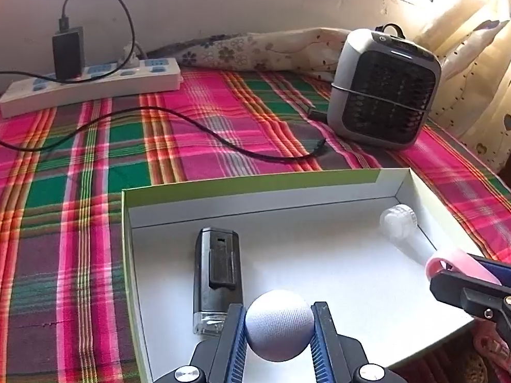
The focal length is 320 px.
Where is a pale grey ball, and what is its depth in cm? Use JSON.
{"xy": [280, 331], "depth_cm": 10.4}
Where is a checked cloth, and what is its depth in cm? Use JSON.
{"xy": [61, 170], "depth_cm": 23.4}
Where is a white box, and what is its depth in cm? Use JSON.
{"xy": [262, 198], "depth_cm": 23.2}
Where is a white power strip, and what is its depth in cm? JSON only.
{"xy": [92, 85], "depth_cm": 31.9}
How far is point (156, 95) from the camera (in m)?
0.36
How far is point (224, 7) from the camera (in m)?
0.42
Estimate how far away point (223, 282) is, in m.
0.17
